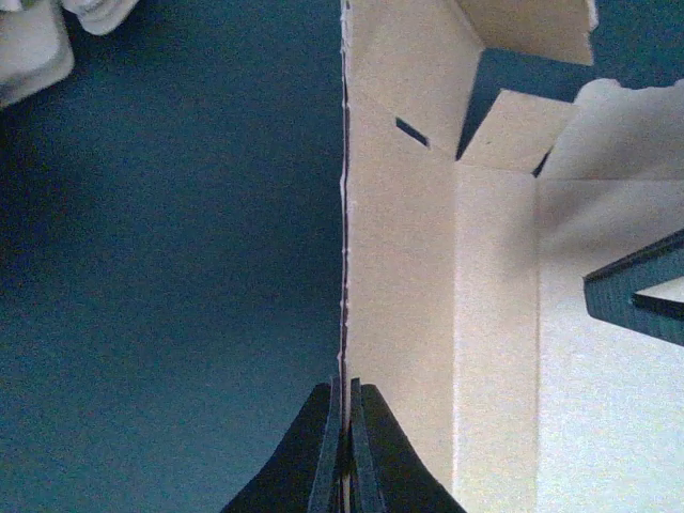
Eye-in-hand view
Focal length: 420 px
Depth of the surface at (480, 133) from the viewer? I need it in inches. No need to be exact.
8in
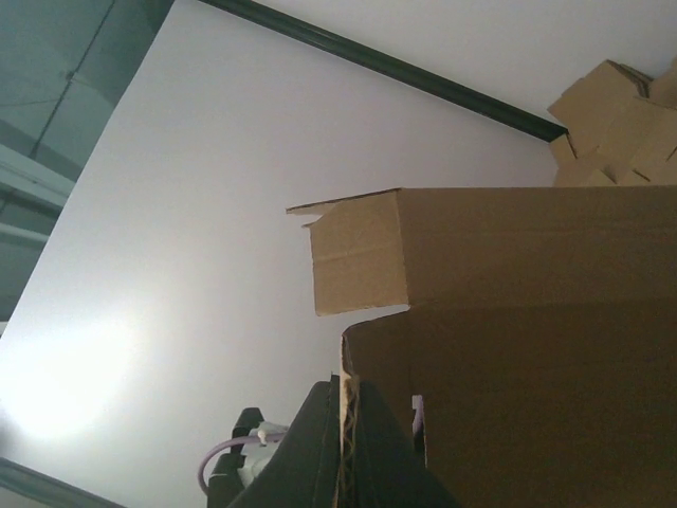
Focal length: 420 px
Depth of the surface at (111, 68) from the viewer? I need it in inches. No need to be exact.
108in
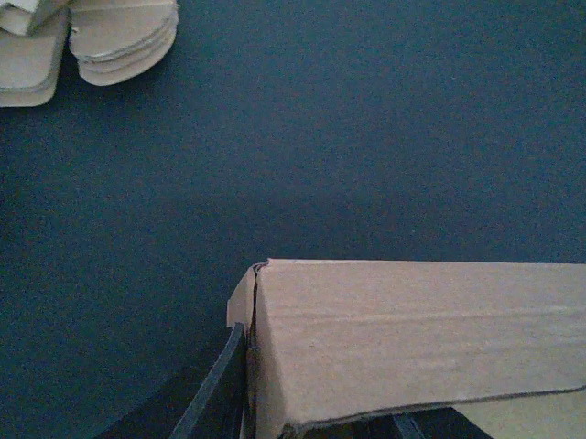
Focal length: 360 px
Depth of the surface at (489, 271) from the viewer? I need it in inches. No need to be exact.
4in
